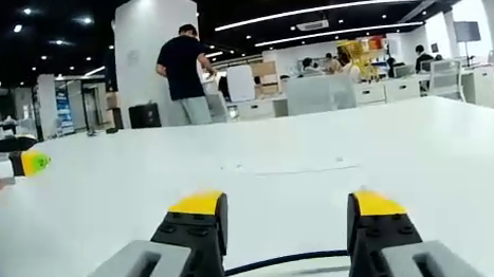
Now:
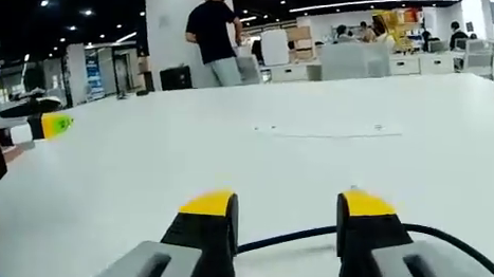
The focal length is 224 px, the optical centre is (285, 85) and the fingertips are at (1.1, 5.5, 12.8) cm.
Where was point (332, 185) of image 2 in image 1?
[306, 218]
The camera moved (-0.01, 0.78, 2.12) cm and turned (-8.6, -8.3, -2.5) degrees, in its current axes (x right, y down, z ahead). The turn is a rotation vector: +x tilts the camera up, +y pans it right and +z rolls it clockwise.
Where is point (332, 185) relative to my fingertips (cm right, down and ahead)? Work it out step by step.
Same point in image 1: (306, 218)
Lens distortion: too large to triangulate
Estimated depth ≈ 22.4 cm
Right of the camera ≈ 5.1 cm
Down from the camera ≈ 10.9 cm
From the fingertips = (right, down, depth) − fingertips = (5.1, 10.9, 22.4) − (1.1, 5.5, 12.8) = (4.0, 5.4, 9.6) cm
Is that point where the fingertips would close? no
